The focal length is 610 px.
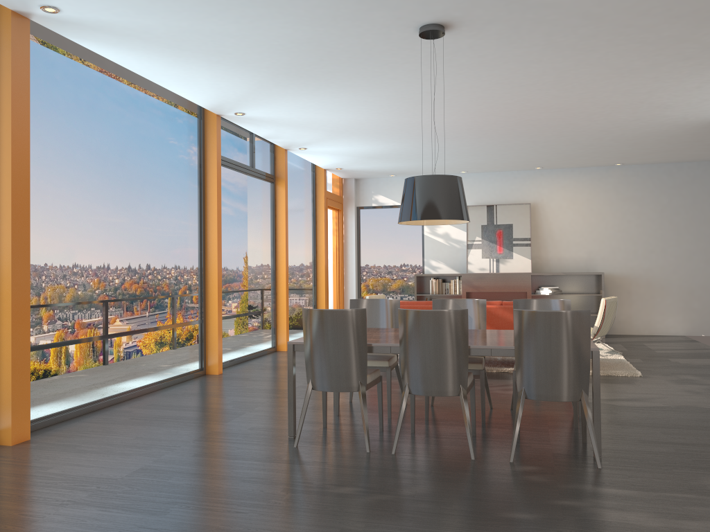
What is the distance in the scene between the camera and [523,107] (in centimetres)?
729

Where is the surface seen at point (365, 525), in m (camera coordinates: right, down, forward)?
(0.05, 1.27, 2.96)

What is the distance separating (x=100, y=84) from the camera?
568cm

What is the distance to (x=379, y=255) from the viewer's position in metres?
12.7

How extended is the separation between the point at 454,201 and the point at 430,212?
20cm

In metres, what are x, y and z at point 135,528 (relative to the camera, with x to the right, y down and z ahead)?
(-1.05, 1.29, 2.95)

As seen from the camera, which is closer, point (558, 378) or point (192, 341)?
point (558, 378)

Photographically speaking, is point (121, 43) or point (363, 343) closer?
point (363, 343)

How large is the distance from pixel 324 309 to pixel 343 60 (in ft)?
8.44

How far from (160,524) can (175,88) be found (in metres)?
4.67

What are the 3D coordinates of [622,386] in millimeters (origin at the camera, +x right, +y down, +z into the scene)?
(2781, 1308, 6398)

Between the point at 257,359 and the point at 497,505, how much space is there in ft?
19.1

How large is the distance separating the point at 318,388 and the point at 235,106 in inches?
158

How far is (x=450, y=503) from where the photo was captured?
323cm

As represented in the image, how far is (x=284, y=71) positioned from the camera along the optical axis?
5.89m

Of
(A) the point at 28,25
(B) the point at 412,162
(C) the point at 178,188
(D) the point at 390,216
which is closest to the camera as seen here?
(A) the point at 28,25

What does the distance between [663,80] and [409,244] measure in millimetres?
6777

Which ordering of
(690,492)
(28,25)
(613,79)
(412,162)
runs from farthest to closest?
(412,162) > (613,79) > (28,25) > (690,492)

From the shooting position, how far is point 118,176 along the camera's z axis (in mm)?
5925

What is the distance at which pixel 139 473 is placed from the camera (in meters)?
3.76

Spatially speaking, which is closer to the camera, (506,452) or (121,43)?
(506,452)

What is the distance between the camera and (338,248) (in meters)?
12.5

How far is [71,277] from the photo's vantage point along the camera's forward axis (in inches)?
208
